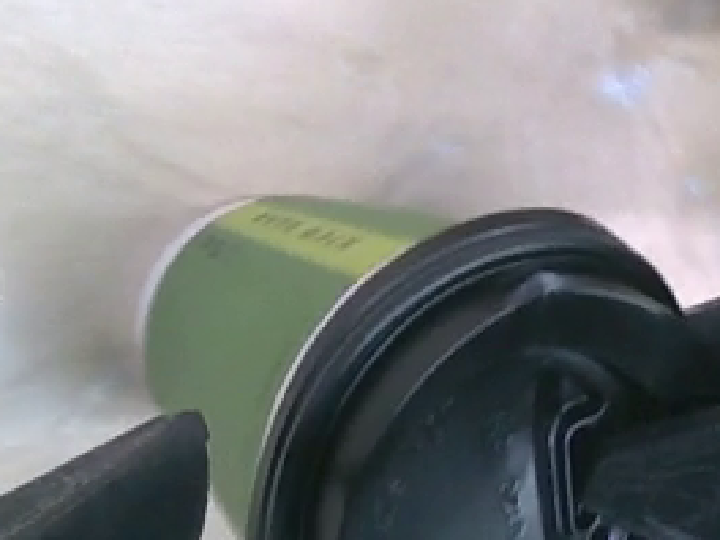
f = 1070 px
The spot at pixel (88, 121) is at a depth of 24 centimeters.
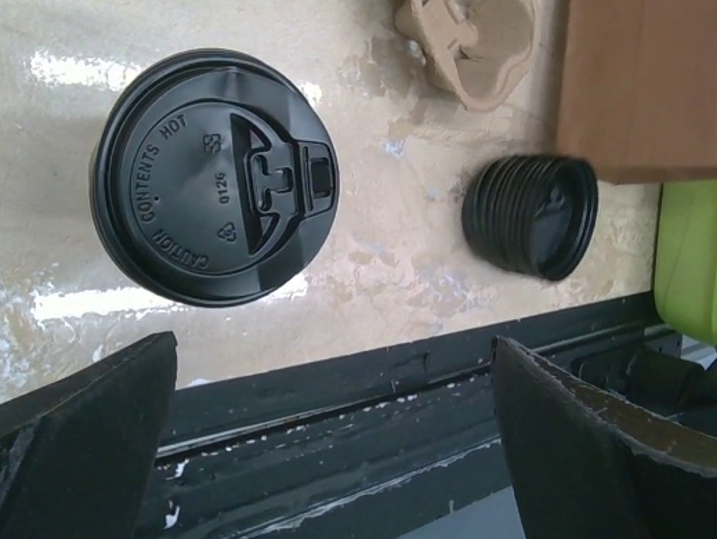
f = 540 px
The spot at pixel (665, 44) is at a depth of 36 centimeters.
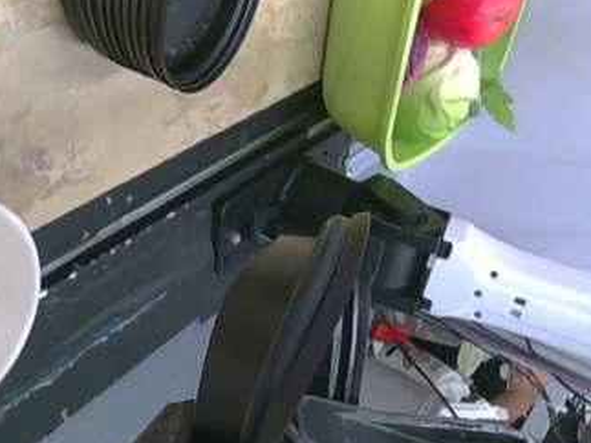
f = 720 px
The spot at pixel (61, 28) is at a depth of 35 centimeters.
